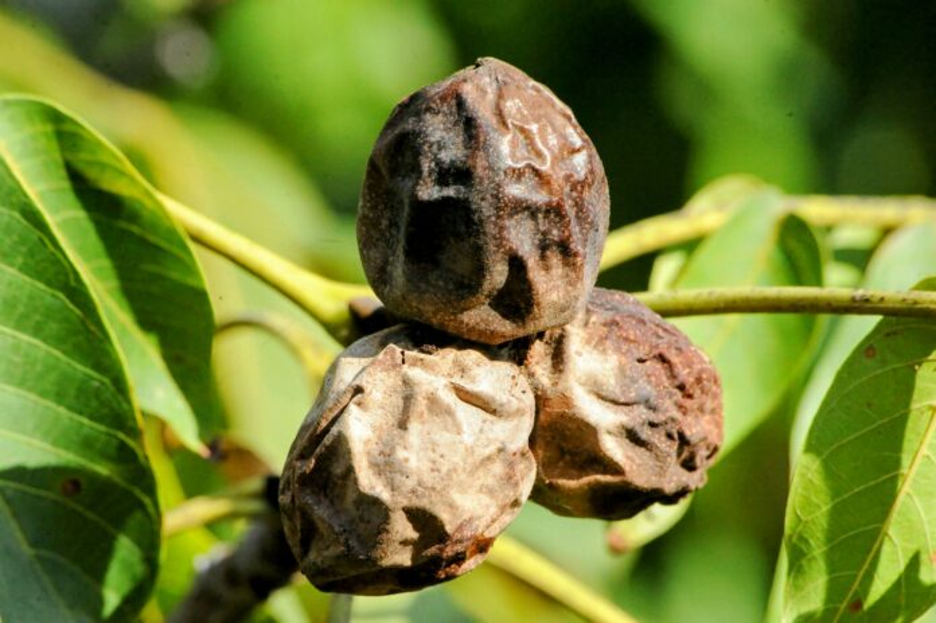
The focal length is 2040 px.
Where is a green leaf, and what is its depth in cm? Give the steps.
Pixel: (755, 335)
Edges: (738, 440), (763, 193)
Span in the image = sqrt((763 - 738)**2 + (440 - 193)**2) = 248 px
Real span ~ 4.9 cm
Distance = focal length * real span / span in the image = 2040 * 4.9 / 248 = 40.3 cm
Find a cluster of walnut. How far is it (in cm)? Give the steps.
Pixel: (490, 350)
Edges: (441, 580), (538, 84)
Span in the image = sqrt((538 - 441)**2 + (580 - 84)**2) = 505 px
Real span ~ 7.3 cm
Distance = focal length * real span / span in the image = 2040 * 7.3 / 505 = 29.5 cm
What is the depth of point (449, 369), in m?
0.294
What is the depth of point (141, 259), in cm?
35.9
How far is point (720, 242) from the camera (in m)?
0.405
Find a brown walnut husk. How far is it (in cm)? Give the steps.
Pixel: (484, 206)
Edges: (484, 58), (484, 341)
Span in the image = 341 - 58 = 283 px
Real span ~ 4.1 cm
Distance = focal length * real span / span in the image = 2040 * 4.1 / 283 = 29.6 cm
